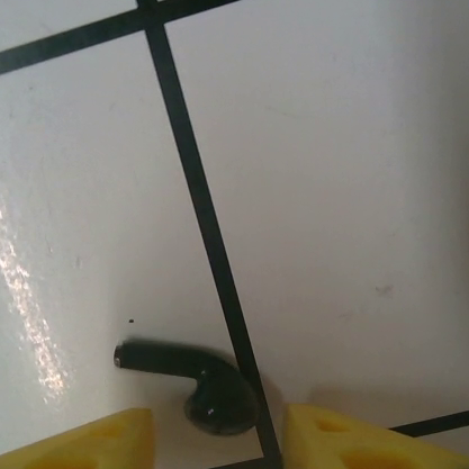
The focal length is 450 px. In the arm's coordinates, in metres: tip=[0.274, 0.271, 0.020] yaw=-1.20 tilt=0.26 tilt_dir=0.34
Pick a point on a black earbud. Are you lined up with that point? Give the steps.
Black earbud: pixel (205, 385)
Spot straight below the gripper: (216, 424)
Offset right in the picture ≈ -0.002 m
Offset up in the picture ≈ 0.007 m
Picture right, in the arm's axes = (cos(yaw), sin(yaw)) = (cos(-1.20), sin(-1.20)) = (0.362, -0.932)
Picture up, in the arm's axes = (-sin(yaw), cos(yaw)) = (0.932, 0.362)
Move = offset right * picture right + offset up * picture up = -0.002 * (0.362, -0.932) + 0.007 * (0.932, 0.362) = (0.006, 0.004) m
Target = tip + move = (0.274, 0.271) + (0.006, 0.004) = (0.280, 0.275) m
Length of the move = sqrt(0.006^2 + 0.004^2) = 0.007 m
Lined up (within 0.02 m)? 0.007 < 0.02, so yes
